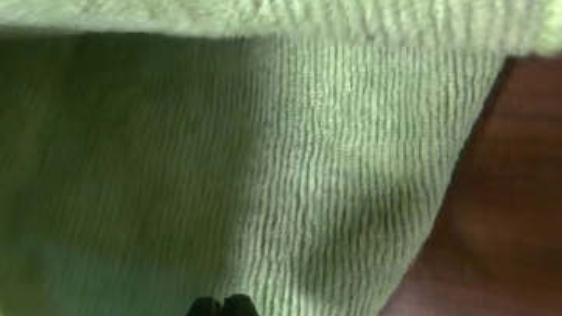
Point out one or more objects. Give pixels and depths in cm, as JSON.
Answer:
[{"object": "cloth", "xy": [192, 106], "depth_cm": 13.8}]

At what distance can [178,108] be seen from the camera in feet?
0.454

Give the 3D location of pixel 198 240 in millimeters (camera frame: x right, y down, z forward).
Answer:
(-22, 22, 134)

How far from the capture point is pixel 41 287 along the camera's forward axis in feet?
0.431

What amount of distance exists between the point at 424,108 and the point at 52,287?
4.26 inches

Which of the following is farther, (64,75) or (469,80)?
(64,75)

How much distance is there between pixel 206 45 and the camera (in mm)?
135

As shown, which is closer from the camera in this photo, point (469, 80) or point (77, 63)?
point (469, 80)

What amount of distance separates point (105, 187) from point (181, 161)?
0.079 ft

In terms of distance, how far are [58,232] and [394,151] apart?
9.4 cm

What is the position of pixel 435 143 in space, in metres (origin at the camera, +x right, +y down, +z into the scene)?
(0.037, -0.003, 0.127)

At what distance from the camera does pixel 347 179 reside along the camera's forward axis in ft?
0.424

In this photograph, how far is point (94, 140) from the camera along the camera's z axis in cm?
14.2

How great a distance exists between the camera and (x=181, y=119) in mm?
138

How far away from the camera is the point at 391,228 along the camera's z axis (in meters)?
0.128

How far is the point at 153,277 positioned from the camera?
5.33 inches
